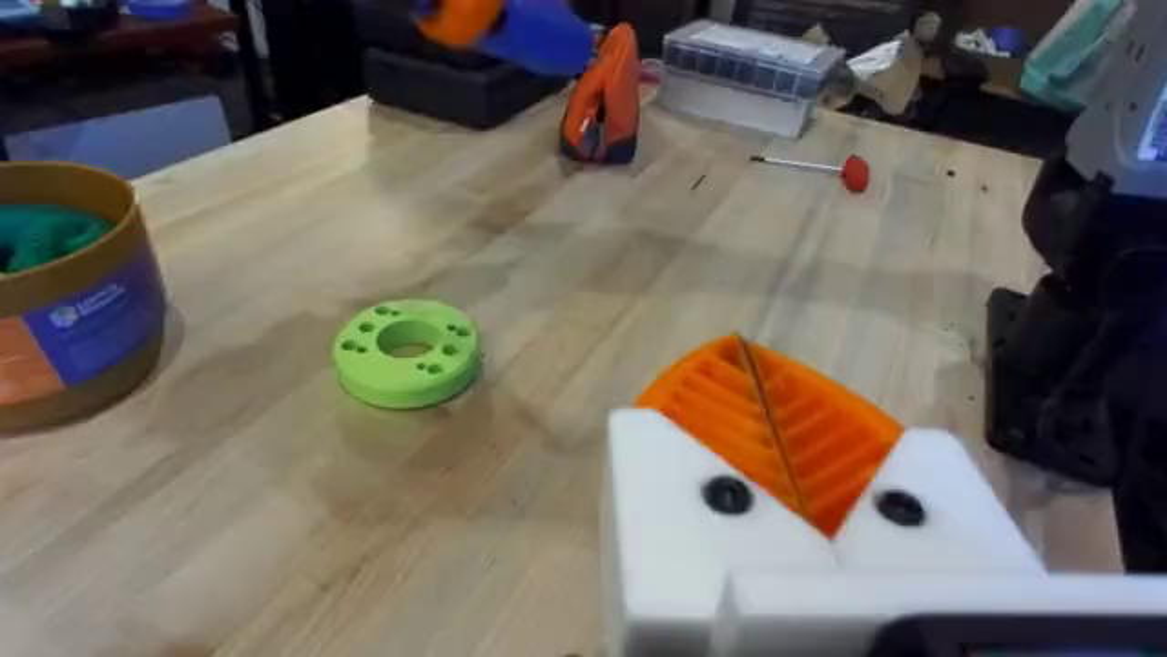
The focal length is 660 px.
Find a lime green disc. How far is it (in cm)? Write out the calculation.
Position in the image: (407, 358)
Edge pixels: (332, 354), (478, 354)
Size in the image = 478 - 332 = 146 px
Real size ≈ 8.6 cm
Distance from the camera = focal length · real size / size in the image = 660 · 8.6 / 146 = 38.9 cm
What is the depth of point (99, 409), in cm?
37.2
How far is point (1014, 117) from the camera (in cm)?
139.2
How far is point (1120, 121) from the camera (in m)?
0.336
